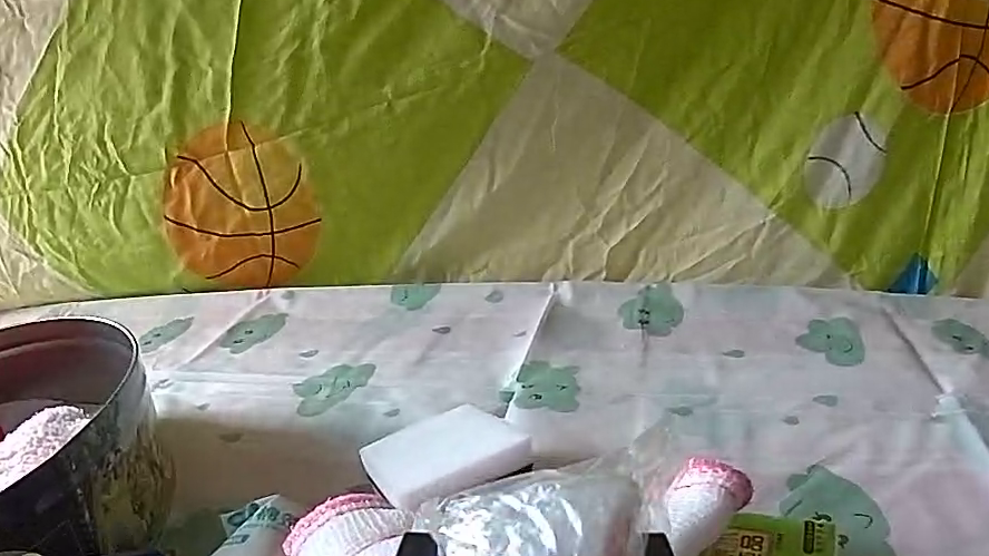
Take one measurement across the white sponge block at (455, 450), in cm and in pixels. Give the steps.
Real size ~ 5.8 cm
Opposite edges: (372, 480), (515, 429)
Apparent size = sqrt((515 - 372)**2 + (480 - 429)**2) = 152 px
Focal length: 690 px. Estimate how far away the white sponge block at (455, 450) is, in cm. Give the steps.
Distance from the camera = focal length * real size / apparent size = 690 * 5.8 / 152 = 26.3 cm
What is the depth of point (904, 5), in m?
0.360
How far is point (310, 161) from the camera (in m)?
0.465
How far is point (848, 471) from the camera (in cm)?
27.4
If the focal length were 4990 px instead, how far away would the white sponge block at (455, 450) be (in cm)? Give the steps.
Distance from the camera = focal length * real size / apparent size = 4990 * 5.8 / 152 = 190.4 cm
